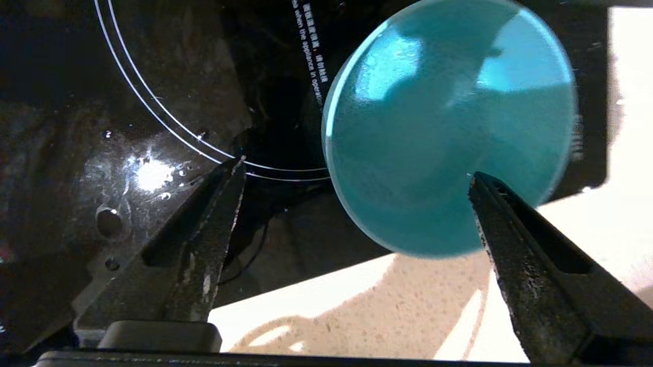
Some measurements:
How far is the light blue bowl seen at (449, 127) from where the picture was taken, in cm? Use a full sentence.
The estimated depth of the light blue bowl seen at (449, 127) from the camera is 18.2 centimetres.

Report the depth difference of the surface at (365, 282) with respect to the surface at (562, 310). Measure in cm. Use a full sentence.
The depth of the surface at (365, 282) exceeds that of the surface at (562, 310) by 15.1 centimetres.

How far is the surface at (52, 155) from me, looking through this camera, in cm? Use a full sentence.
The surface at (52, 155) lies at roughly 16.4 centimetres from the camera.

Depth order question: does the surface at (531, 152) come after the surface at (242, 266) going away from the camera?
No.

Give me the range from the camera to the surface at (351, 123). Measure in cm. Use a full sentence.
Relative to the camera, the surface at (351, 123) sits at a depth of 17.5 centimetres.

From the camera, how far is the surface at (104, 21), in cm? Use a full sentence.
Relative to the camera, the surface at (104, 21) sits at a depth of 15.2 centimetres.

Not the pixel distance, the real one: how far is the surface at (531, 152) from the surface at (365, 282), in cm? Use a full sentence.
From the surface at (531, 152) to the surface at (365, 282) it is 12.5 centimetres.

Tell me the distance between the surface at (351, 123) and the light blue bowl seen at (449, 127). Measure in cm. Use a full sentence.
A string stretched from the surface at (351, 123) to the light blue bowl seen at (449, 127) would measure 5.5 centimetres.

